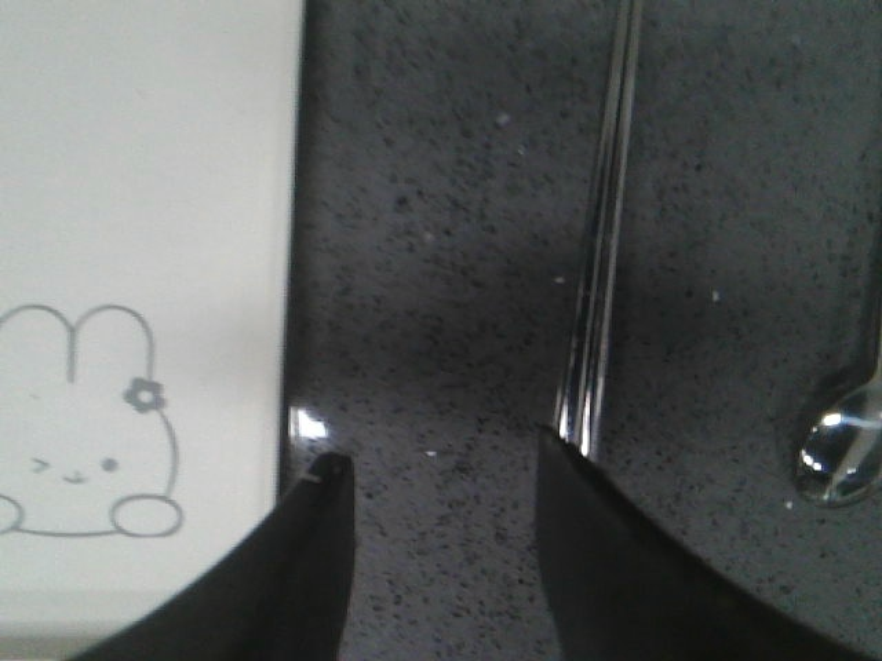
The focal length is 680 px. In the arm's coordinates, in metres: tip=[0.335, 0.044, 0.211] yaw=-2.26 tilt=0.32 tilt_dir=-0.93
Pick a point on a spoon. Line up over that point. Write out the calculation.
Spoon: pixel (841, 453)
Where the gripper would land: (425, 400)
Offset right in the picture ≈ 0.141 m
Offset up in the picture ≈ -0.024 m
Picture right, in the arm's axes = (cos(yaw), sin(yaw)) = (cos(-2.26), sin(-2.26)) = (-0.636, -0.772)
Picture up, in the arm's axes = (-sin(yaw), cos(yaw)) = (0.772, -0.636)
Move = offset right · picture right + offset up · picture up = 0.141 · (-0.636, -0.772) + (-0.024) · (0.772, -0.636) = (-0.108, -0.094) m
New position = tip + move = (0.335, 0.044) + (-0.108, -0.094) = (0.227, -0.050) m
Length of the move = √((-0.108)² + (-0.094)²) = 0.143 m
Lined up before the move (within 0.02 m)? 0.143 ≥ 0.02, so no
